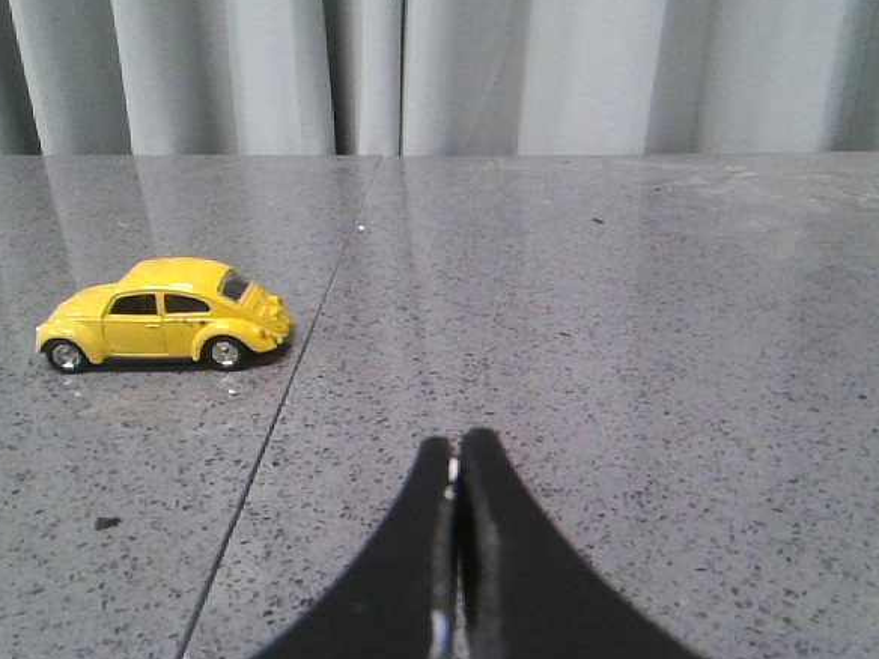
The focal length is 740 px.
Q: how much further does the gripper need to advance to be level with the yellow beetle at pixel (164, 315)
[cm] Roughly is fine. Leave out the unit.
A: 20
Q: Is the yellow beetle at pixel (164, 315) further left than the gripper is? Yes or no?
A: Yes
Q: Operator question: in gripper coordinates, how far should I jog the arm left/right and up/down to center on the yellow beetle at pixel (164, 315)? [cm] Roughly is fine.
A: 13 to the left; 5 down
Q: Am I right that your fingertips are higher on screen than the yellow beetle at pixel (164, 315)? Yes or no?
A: No
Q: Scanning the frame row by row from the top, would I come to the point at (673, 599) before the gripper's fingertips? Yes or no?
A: No
